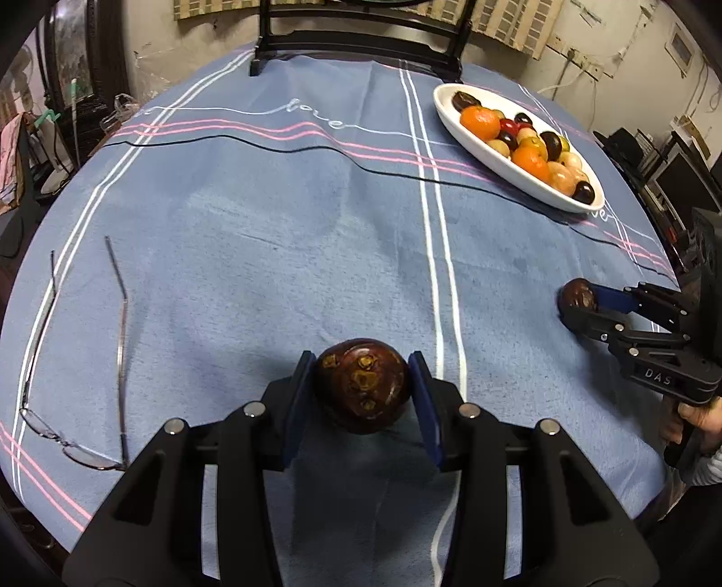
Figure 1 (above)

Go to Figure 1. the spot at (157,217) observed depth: 16.0 cm
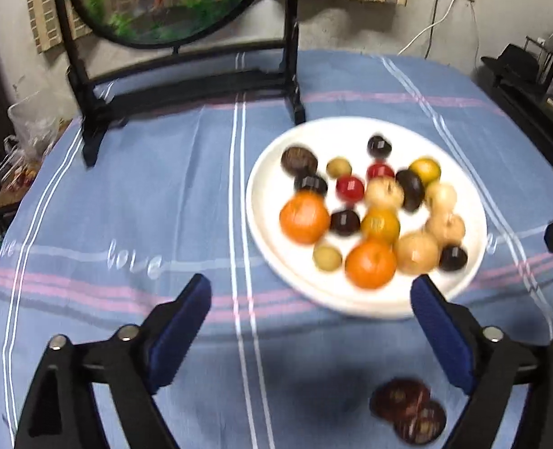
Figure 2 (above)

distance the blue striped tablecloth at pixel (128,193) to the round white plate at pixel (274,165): 18.8 cm
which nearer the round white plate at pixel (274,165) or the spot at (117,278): the spot at (117,278)
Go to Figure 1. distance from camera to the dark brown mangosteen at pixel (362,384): 10.3 cm
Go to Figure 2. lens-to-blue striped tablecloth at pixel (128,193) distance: 31.5 cm
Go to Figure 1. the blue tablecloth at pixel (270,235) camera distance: 16.6 cm
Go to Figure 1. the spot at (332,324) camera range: 14.7 cm
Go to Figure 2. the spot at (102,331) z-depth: 21.6 cm
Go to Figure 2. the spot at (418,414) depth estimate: 15.6 cm
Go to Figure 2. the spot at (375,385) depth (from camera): 19.1 cm
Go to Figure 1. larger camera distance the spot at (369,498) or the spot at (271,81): the spot at (271,81)
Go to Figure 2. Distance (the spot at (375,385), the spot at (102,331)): 25.0 cm
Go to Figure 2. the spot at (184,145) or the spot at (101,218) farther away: the spot at (184,145)
